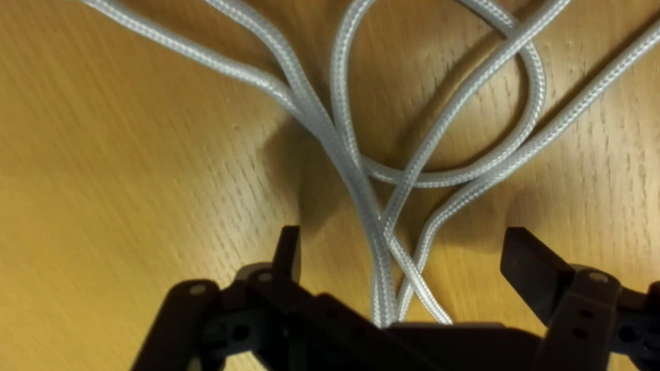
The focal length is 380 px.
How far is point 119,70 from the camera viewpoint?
14.9 centimetres

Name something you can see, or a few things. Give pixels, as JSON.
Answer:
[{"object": "white ropes", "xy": [356, 175]}]

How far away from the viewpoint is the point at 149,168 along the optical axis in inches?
6.50

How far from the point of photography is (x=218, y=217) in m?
0.174

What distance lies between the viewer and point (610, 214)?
0.163 metres

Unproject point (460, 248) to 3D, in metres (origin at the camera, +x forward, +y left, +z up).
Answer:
(0.173, -0.059, -0.028)

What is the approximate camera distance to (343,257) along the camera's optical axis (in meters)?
0.179

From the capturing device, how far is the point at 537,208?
0.163 meters

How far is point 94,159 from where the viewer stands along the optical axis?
165mm

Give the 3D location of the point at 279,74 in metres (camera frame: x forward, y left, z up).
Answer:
(0.146, 0.020, 0.043)

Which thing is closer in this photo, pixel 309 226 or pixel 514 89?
pixel 514 89

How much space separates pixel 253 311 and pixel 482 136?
0.356ft

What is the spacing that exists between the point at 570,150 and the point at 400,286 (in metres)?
0.094

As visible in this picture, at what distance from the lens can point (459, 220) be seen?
16.8 cm

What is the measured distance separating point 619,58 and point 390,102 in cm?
8.1

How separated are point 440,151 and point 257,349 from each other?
0.101 meters

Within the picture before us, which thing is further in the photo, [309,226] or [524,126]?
[309,226]

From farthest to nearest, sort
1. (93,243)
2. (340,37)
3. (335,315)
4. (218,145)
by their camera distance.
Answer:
(93,243) > (218,145) > (340,37) > (335,315)
